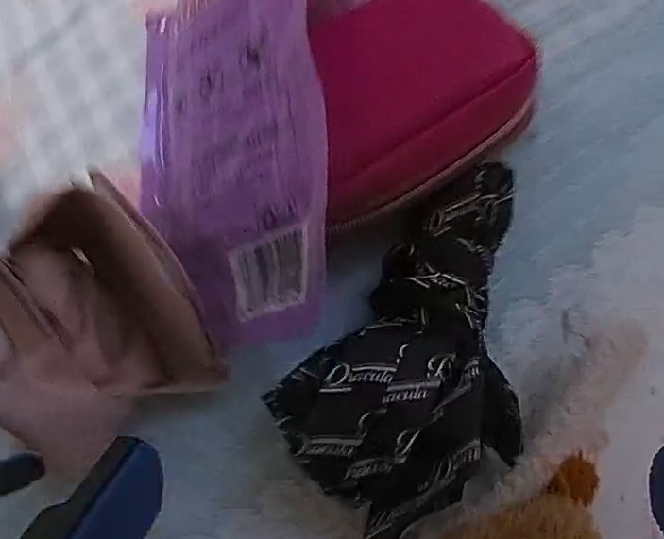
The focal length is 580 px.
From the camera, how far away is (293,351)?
0.195 m

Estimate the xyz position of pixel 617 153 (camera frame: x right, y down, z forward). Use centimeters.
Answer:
(10.5, -4.4, 19.3)

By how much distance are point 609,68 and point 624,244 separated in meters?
0.073

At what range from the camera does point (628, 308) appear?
0.182 metres

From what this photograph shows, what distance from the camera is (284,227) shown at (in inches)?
6.19

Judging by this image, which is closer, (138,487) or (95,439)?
(138,487)

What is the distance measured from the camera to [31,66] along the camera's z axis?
0.232m

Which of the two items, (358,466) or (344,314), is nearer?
(358,466)

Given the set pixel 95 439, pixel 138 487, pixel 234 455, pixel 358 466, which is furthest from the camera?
pixel 234 455

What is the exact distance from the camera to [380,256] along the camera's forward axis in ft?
0.641

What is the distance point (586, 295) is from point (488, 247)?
0.147 feet

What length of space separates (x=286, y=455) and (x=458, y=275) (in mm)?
84

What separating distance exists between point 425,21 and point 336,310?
0.328 ft

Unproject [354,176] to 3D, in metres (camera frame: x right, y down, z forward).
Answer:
(0.006, -0.027, 0.166)

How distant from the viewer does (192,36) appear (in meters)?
0.188

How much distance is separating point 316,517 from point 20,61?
23.7cm

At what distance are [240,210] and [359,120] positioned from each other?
0.044 m

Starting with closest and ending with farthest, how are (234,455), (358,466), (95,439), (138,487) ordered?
(138,487) < (358,466) < (95,439) < (234,455)

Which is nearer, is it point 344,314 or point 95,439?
point 95,439

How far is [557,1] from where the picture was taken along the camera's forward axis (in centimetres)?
20.8

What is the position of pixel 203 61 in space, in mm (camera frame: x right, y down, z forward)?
(-44, -69, 182)

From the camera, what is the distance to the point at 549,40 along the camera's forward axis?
205 millimetres

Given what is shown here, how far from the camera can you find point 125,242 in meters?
0.164
